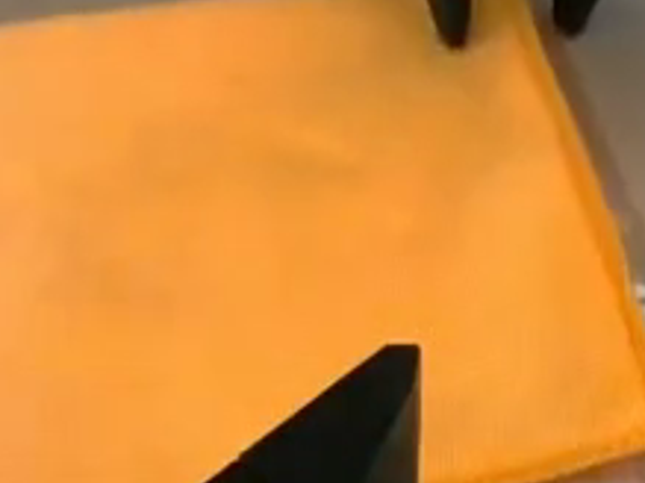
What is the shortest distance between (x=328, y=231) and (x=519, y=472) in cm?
8.1

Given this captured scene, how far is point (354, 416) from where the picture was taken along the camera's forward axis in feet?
0.277

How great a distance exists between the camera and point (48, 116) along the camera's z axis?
28.7 centimetres

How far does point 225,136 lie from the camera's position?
0.274 m

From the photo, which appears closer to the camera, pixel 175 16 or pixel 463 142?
pixel 463 142

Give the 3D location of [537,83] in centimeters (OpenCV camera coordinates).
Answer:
(6.3, -4.6, 27.2)

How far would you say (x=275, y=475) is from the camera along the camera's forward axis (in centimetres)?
7.4

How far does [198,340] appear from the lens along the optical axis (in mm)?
231

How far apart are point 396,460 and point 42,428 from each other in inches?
6.10

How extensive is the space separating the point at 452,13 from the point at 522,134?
42mm

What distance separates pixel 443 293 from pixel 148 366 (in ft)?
0.232

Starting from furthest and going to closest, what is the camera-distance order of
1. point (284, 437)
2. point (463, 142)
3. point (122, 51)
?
point (122, 51)
point (463, 142)
point (284, 437)

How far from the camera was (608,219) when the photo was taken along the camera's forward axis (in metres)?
0.235

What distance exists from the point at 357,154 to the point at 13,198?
0.092 meters

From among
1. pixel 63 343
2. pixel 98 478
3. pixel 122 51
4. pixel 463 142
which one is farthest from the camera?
pixel 122 51

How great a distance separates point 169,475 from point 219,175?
0.087m

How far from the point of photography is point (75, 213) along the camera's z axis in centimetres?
26.1

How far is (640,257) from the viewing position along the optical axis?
233mm

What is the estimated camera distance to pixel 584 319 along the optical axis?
222mm

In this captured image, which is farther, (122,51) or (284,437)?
(122,51)

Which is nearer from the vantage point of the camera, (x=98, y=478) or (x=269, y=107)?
(x=98, y=478)

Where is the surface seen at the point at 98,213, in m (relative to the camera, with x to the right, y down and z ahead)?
(-0.057, -0.007, 0.260)

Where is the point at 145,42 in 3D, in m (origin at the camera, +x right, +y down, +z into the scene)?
(-0.053, -0.061, 0.303)
